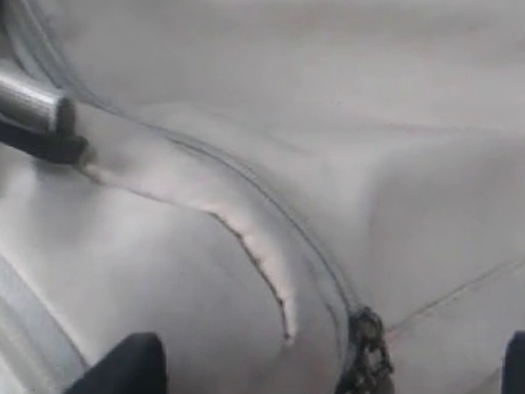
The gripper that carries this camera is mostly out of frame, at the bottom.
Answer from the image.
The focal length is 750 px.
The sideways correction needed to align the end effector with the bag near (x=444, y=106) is 4.8 cm to the right.
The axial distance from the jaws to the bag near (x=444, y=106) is 20.6 cm.
